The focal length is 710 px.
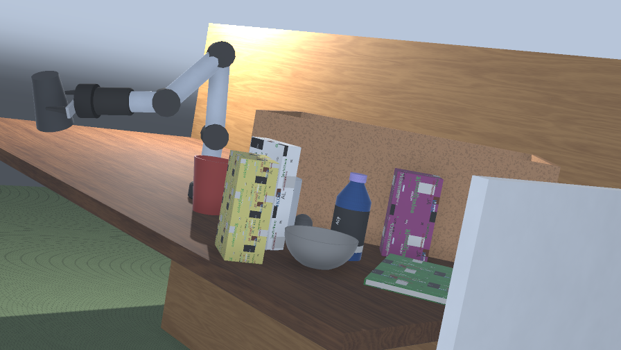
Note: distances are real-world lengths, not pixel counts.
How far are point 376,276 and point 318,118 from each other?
2.495 feet

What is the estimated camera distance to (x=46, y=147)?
6.349 ft

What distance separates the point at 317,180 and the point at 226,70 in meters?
0.321

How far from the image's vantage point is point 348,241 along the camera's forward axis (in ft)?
3.931

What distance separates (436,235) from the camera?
1395mm

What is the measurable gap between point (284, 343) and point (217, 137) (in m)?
1.131

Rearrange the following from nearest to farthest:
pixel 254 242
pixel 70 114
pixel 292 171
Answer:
pixel 254 242
pixel 292 171
pixel 70 114

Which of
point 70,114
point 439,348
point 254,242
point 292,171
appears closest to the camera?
point 439,348

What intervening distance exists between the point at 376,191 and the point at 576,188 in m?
0.613

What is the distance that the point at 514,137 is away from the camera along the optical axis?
5.993ft

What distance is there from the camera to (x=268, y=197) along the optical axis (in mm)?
1097

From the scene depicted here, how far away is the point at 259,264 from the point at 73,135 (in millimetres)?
1421

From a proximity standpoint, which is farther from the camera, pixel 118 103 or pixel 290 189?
pixel 118 103

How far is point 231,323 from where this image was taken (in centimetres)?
268.3

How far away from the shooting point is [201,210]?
4.663 feet

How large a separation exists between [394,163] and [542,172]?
0.915ft

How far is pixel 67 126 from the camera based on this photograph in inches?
58.42

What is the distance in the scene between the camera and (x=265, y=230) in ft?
3.624

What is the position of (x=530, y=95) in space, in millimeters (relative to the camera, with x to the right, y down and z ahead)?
(554, -200, 1799)

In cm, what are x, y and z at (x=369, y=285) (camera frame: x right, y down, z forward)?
(9.1, 17.0, 109.8)

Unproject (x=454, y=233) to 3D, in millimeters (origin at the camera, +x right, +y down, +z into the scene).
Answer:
(279, 114, 1388)

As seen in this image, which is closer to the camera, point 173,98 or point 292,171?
point 292,171
